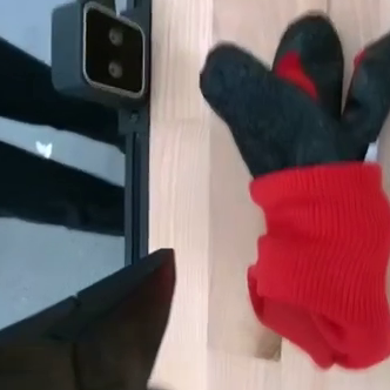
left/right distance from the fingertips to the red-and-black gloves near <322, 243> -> right: 1.6 cm
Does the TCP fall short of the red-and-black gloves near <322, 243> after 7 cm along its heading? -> nope
